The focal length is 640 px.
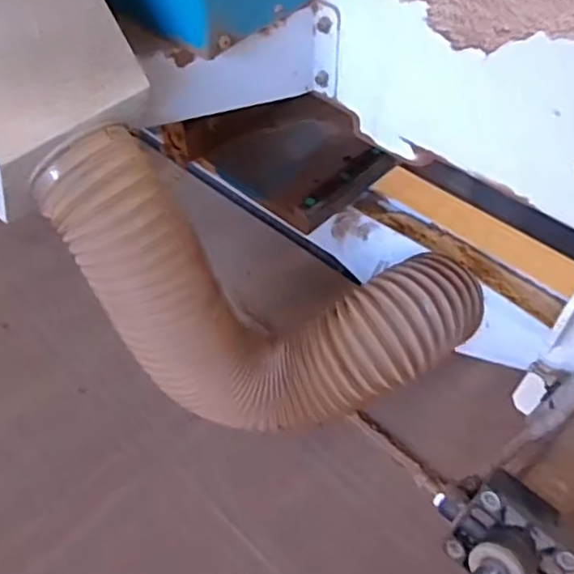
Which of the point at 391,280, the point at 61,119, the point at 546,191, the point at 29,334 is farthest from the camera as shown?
the point at 29,334

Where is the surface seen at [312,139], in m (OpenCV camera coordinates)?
(0.032, -0.192, 0.841)

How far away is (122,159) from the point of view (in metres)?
0.549

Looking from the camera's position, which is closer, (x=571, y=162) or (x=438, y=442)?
(x=571, y=162)

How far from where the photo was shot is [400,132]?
0.663 m

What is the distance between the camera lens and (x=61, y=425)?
2.541ft

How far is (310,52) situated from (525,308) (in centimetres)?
36.1

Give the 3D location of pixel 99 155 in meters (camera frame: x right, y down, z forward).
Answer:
(-0.161, -0.112, 0.539)

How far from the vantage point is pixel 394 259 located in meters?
0.764

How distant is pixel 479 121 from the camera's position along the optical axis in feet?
1.931

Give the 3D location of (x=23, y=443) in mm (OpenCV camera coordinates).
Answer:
(-322, 191, 755)

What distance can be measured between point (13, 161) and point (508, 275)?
1.765ft

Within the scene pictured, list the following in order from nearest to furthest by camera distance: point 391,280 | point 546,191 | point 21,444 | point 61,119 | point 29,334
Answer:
point 61,119, point 546,191, point 391,280, point 21,444, point 29,334

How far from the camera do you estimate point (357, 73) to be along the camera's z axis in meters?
0.659

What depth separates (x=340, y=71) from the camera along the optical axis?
673mm

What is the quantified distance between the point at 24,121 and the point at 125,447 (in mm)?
415

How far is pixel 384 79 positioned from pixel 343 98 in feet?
0.217

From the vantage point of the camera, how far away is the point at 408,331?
64.0cm

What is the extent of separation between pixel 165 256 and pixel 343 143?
0.342m

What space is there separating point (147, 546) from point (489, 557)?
0.409 metres

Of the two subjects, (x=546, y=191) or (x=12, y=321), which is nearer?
(x=546, y=191)

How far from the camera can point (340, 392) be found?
659mm

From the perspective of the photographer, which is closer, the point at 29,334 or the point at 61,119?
the point at 61,119
